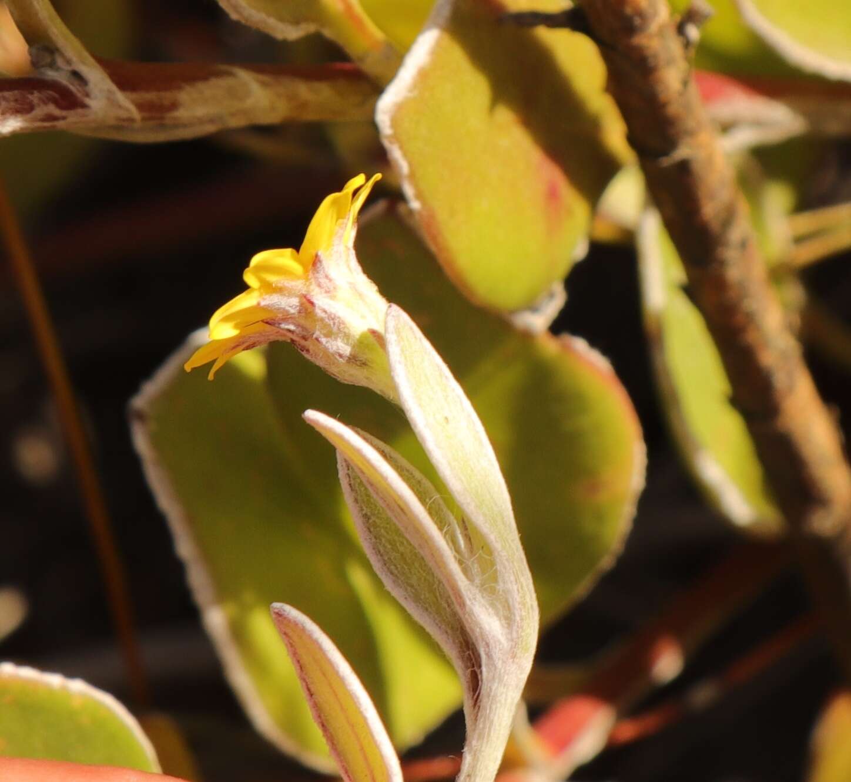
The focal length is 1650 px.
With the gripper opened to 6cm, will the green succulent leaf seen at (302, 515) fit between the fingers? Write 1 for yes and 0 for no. 1
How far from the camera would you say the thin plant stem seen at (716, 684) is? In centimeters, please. about 11.7cm
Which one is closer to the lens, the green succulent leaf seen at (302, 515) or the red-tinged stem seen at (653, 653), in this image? the green succulent leaf
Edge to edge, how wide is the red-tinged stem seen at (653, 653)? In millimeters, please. about 4mm
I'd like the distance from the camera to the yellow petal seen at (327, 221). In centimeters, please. about 7.2cm
